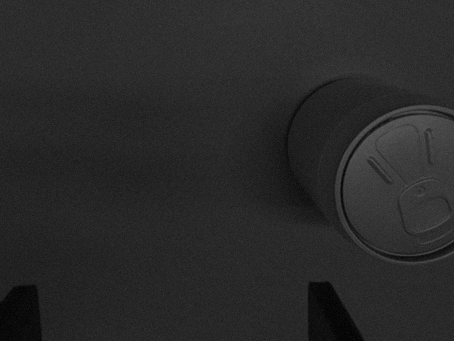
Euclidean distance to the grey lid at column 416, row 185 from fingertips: 0.36 meters
